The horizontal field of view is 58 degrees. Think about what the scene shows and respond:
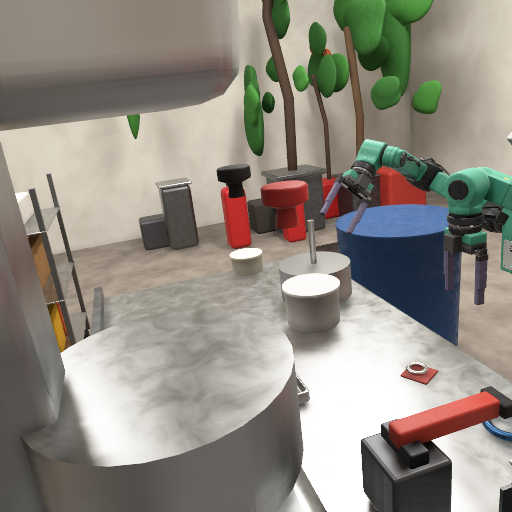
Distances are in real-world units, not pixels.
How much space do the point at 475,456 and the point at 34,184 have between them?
6.15 metres

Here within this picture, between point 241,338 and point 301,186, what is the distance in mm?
313

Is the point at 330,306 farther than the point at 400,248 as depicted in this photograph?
No

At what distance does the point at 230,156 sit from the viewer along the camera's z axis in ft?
21.64

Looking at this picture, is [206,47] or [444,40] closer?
[206,47]

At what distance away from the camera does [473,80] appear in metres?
5.89

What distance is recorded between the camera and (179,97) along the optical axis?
435 millimetres

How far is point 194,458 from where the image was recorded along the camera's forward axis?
1.706 ft

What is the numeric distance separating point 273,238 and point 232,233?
604 millimetres

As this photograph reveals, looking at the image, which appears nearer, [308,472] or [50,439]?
[50,439]

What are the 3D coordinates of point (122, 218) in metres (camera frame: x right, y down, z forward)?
(-1.833, -0.515, 6.382)

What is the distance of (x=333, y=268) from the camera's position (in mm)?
1617

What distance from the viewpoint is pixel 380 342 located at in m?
1.34

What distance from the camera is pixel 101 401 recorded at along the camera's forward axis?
2.053 feet

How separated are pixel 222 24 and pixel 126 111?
0.12 m

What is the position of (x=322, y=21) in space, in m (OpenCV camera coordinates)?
(0.926, -3.266, 6.473)

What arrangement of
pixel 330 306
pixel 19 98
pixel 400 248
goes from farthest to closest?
pixel 400 248, pixel 330 306, pixel 19 98

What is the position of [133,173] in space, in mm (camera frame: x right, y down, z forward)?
(-1652, -1112, 6268)

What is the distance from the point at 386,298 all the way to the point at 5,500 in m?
2.23

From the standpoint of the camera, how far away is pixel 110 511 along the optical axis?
0.53 meters

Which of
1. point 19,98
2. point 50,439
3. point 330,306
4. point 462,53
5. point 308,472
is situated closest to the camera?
point 19,98

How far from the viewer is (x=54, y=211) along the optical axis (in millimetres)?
3177

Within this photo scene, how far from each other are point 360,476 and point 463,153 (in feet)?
20.67
